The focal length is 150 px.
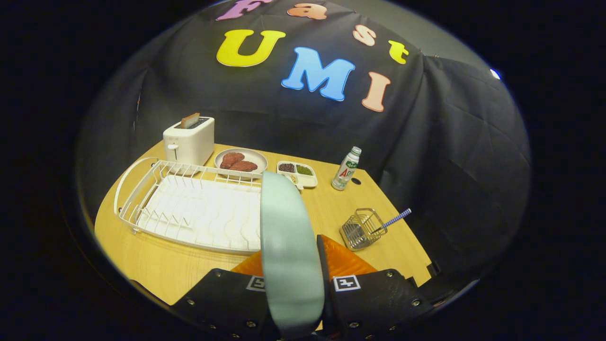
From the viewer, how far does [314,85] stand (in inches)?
25.61

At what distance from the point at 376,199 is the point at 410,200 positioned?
0.451 metres

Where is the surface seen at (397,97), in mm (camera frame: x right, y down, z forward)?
(618, -616, 780)

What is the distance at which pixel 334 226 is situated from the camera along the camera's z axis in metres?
0.422

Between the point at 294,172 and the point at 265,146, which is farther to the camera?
the point at 265,146

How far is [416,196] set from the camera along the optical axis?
0.806m

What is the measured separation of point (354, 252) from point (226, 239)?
1.048 ft

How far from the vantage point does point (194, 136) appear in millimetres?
344

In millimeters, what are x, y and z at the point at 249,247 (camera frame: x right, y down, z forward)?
(-124, 177, 291)

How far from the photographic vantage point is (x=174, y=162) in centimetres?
33.9

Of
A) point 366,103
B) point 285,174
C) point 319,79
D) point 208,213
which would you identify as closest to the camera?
point 208,213

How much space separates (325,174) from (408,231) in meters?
0.450

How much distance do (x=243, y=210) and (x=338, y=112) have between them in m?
0.718

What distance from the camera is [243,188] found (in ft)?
1.451

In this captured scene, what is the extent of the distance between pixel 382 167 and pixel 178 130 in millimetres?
1220

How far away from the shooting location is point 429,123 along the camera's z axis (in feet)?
2.374

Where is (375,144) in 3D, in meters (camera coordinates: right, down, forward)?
(0.458, -0.245, 0.945)

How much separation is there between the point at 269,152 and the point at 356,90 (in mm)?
622

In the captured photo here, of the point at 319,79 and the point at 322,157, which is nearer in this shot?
the point at 319,79

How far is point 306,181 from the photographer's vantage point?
55.8 cm

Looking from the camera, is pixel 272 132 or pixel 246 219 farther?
pixel 272 132

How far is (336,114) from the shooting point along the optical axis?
77.0 cm

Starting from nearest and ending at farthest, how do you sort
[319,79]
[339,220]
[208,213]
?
[208,213] → [339,220] → [319,79]
